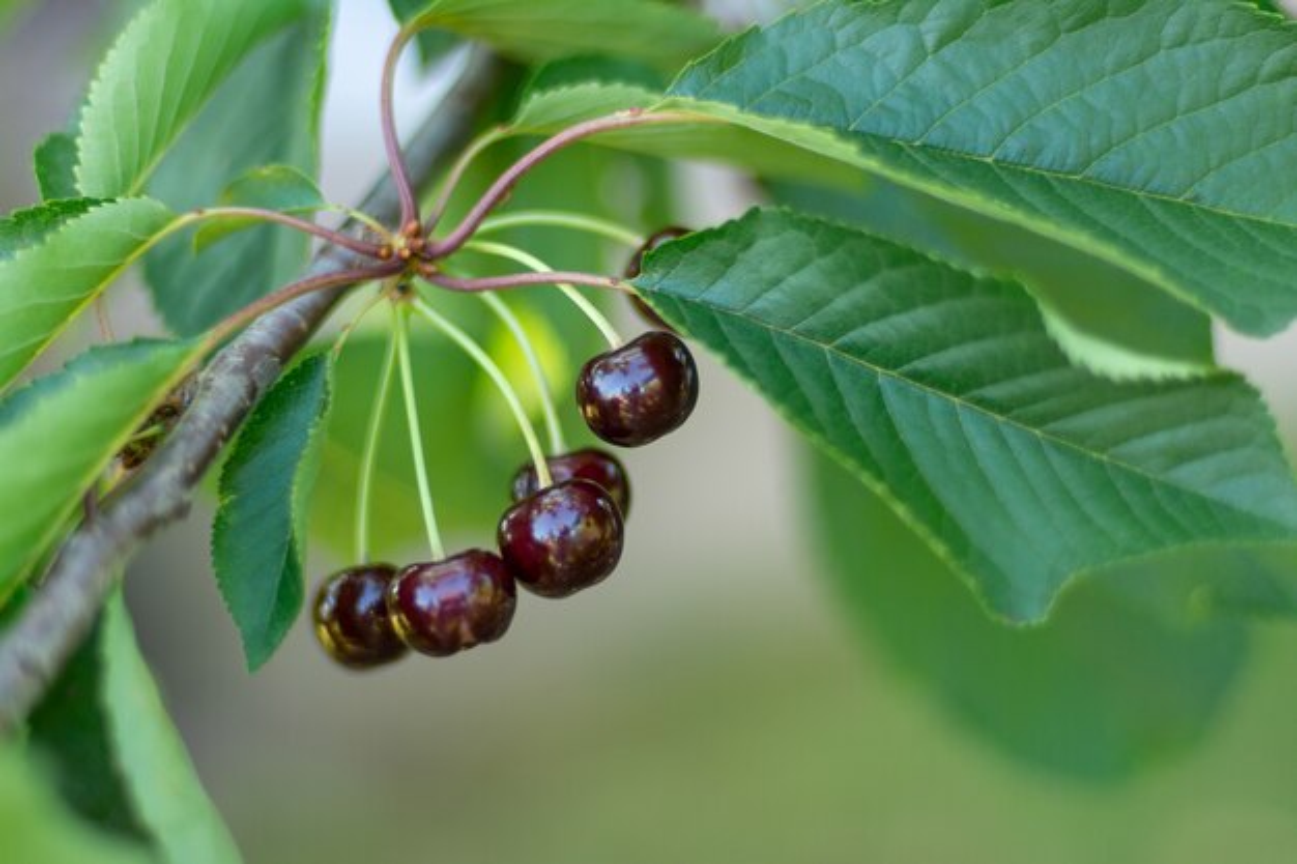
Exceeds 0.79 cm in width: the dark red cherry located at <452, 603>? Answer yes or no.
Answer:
Yes.
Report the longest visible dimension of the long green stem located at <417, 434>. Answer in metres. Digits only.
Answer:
0.042
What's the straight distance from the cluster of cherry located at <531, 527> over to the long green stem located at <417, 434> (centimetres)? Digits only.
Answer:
3.6
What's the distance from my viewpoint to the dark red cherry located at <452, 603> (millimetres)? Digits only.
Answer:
374
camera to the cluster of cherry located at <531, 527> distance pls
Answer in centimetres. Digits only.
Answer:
37.3
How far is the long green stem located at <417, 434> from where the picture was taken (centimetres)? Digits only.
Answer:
39.9
